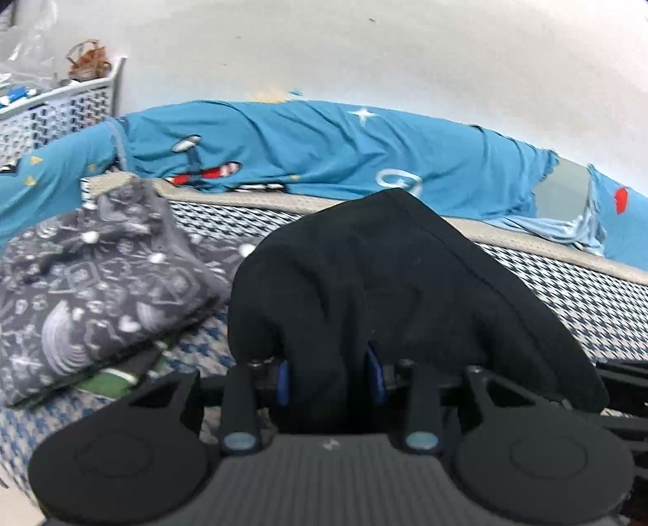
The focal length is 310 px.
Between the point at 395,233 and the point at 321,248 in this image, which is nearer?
the point at 321,248

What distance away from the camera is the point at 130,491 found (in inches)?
1.50

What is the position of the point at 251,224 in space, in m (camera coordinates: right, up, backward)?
(-0.110, 0.059, -0.463)

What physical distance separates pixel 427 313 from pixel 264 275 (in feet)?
0.294

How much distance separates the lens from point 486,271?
0.558 feet

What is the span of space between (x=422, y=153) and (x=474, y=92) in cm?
18.6

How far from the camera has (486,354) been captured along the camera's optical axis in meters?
0.146

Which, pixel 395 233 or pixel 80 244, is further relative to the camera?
pixel 80 244

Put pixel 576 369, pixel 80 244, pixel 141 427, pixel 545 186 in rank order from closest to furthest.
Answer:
pixel 141 427 → pixel 576 369 → pixel 80 244 → pixel 545 186

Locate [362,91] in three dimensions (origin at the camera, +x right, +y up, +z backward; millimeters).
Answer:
(72, 327, -522)

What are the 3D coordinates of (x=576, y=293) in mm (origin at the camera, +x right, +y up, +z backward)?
(390, -41, -359)

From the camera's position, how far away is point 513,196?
1.474ft

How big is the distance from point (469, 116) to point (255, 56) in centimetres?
43.9

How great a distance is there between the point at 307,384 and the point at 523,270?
16.58 inches

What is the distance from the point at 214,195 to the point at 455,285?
474 mm

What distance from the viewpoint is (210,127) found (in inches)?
20.56

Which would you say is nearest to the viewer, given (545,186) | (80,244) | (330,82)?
(80,244)

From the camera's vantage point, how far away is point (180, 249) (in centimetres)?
28.8

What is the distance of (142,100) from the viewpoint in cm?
60.2

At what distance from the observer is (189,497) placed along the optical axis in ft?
0.131

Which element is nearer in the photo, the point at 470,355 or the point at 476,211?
the point at 470,355

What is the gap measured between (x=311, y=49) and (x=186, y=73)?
0.295 meters

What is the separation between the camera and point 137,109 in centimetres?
61.6
